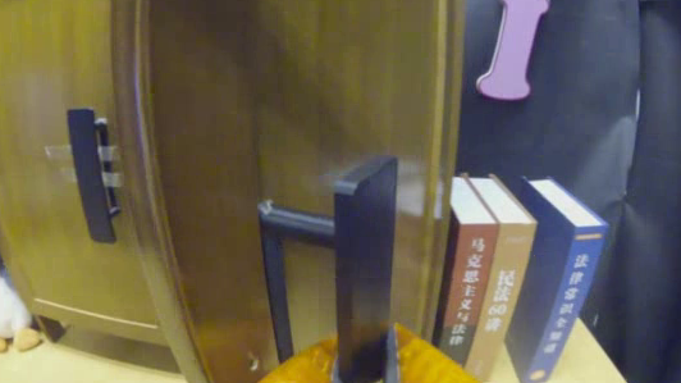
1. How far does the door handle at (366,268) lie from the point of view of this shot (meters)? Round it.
Somewhere near 0.11 m.
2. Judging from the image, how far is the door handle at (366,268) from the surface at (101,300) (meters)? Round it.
My estimate is 0.46 m.
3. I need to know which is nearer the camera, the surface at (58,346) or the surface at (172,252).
The surface at (172,252) is closer.
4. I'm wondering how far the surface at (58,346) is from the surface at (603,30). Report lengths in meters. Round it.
My estimate is 1.35 m.
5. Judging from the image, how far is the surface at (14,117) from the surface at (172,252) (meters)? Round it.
Close to 0.40 m.
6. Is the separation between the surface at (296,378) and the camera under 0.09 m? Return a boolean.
False
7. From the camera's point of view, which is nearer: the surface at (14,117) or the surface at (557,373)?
The surface at (14,117) is closer.
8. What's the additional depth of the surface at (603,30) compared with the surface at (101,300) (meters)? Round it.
Depth difference is 0.34 m.
